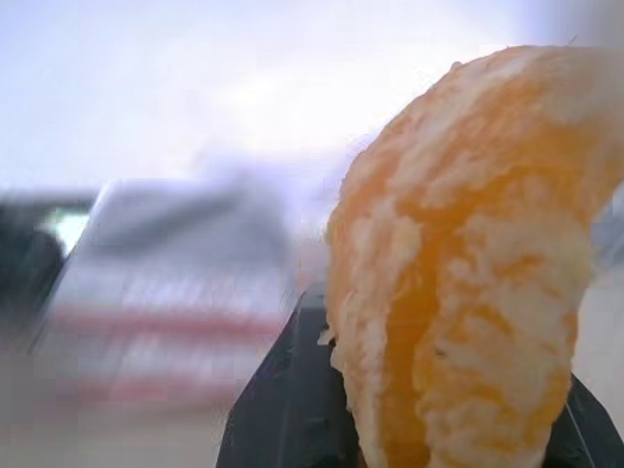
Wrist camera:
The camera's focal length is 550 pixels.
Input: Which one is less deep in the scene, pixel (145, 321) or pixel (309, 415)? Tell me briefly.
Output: Pixel (309, 415), it seems.
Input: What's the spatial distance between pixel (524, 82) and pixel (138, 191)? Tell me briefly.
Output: I get 48.8 centimetres.
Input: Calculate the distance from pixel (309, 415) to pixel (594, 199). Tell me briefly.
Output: Close to 4.0 centimetres.
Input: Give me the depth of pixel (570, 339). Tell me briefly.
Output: 5.9 centimetres from the camera.
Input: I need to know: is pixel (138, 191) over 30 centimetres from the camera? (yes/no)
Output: yes
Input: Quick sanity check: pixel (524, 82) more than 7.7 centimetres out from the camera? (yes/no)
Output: no
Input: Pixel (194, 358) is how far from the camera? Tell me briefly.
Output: Close to 35.1 centimetres.
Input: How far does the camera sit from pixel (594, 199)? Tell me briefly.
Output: It's 5.9 centimetres away.
